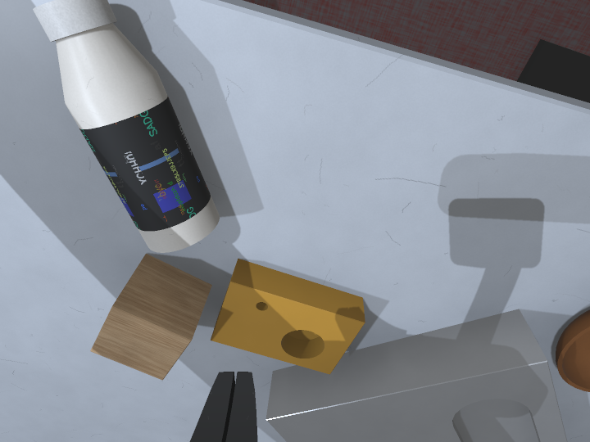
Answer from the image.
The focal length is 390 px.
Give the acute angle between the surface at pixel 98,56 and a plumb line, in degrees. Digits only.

51

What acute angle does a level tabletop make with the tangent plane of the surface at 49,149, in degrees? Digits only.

0

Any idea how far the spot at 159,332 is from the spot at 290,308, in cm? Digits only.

8

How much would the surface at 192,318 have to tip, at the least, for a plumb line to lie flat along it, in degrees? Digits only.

0

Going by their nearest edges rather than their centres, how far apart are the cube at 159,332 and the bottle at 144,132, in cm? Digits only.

4

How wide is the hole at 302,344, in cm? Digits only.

3

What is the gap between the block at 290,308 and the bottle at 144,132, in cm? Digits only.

4

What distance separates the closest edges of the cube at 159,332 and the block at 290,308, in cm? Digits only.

1

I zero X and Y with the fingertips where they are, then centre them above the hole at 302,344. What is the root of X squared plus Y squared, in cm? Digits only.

12

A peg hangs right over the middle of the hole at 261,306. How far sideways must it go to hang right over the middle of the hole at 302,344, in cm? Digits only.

5

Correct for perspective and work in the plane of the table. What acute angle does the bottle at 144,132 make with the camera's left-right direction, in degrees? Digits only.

75

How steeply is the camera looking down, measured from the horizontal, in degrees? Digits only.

56

